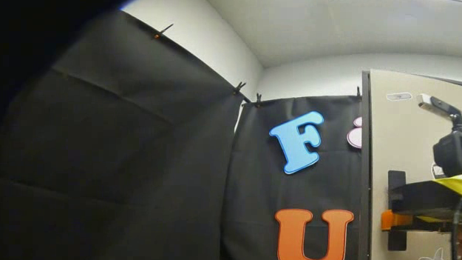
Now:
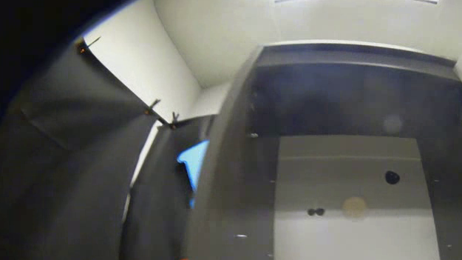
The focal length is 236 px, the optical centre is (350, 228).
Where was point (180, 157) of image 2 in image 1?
[272, 131]
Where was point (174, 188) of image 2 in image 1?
[269, 156]
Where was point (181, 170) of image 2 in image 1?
[273, 142]
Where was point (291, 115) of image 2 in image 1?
hidden
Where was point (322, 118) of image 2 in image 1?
hidden
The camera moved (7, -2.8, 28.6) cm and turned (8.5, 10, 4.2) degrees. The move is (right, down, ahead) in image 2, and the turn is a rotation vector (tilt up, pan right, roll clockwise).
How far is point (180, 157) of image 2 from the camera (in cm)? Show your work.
Same point in image 1: (272, 131)
Lens distortion: too large to triangulate
Depth: about 70.9 cm
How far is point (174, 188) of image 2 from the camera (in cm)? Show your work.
Same point in image 1: (269, 156)
Lens distortion: too large to triangulate
Depth: about 66.9 cm
